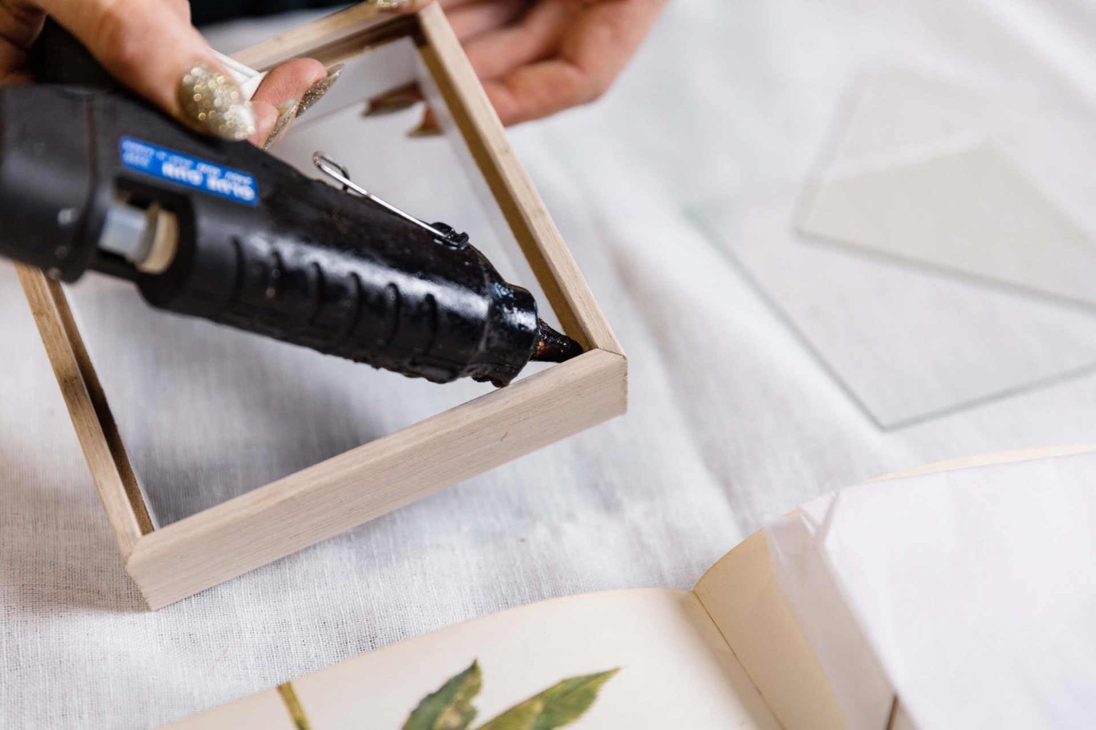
<question>How long does the blue label on glue gun at pixel [189, 171] measure from end to end, in centimetres? Number only.</question>
<answer>3.3</answer>
